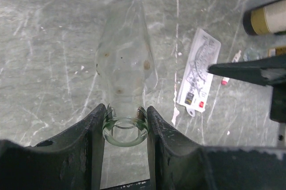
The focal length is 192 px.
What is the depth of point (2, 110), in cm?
26.6
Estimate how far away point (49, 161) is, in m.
0.052
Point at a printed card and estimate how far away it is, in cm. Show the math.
Position in the image: (198, 73)
Opposite edges: (188, 113), (208, 34)
Span in the image = √((208 - 188)² + (113 - 34)²) = 81 px
Physical span ≈ 18.7 cm
Depth = focal length × physical span / span in the image = 192 × 18.7 / 81 = 44.3 cm
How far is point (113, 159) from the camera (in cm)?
34.2
